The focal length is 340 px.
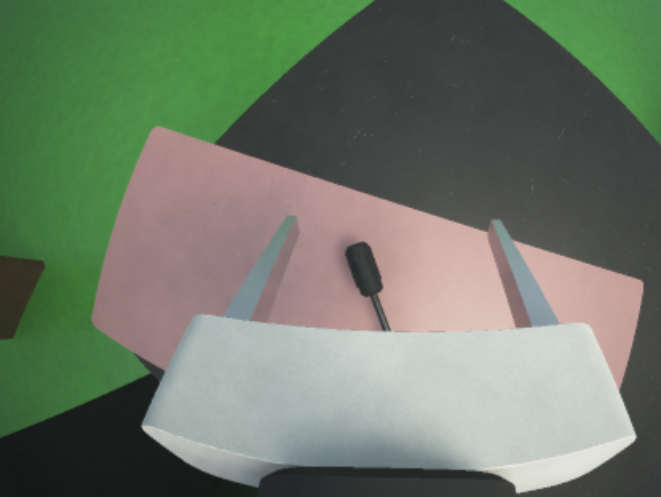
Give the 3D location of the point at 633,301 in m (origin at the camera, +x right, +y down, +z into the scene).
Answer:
(0.345, 0.080, 0.280)

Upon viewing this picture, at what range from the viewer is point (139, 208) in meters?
0.323

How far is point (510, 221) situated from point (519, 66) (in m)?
0.191

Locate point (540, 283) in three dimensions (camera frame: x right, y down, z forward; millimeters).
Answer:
(206, 42, 292)

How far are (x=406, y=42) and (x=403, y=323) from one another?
11.67 inches

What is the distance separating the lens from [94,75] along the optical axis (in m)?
1.395

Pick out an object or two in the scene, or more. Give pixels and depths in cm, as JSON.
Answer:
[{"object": "screwdriver", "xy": [368, 277], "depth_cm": 28.2}]

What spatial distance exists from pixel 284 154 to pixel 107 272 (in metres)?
0.236

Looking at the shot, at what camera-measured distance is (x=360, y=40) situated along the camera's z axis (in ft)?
1.050

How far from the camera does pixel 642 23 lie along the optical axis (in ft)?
3.977

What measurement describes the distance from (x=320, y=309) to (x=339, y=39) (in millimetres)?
283

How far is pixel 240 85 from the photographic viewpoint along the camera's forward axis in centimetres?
132.5

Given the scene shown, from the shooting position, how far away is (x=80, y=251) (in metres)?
1.328

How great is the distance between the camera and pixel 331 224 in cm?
30.9

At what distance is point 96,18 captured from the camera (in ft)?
4.715
